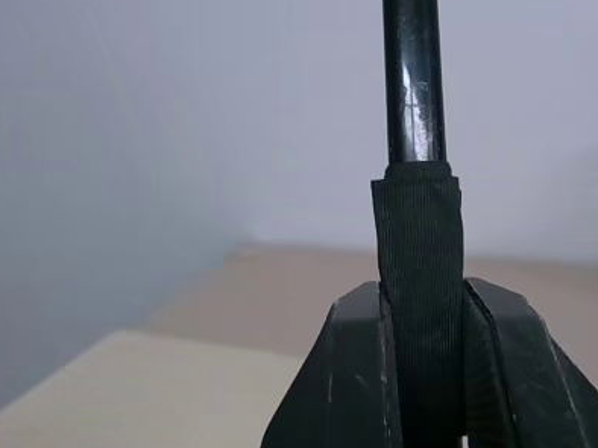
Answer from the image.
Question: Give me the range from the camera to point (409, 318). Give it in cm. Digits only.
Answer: 8.9

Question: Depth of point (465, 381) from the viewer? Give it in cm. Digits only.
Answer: 8.7

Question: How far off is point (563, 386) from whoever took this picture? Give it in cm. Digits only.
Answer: 6.4

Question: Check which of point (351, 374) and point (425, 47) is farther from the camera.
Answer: point (425, 47)

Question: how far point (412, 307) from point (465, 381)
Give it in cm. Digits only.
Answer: 1.4

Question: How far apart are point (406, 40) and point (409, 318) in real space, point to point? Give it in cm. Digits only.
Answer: 4.7

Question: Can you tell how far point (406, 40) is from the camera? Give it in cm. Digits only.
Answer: 10.2

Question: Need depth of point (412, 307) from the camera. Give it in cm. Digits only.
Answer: 8.9

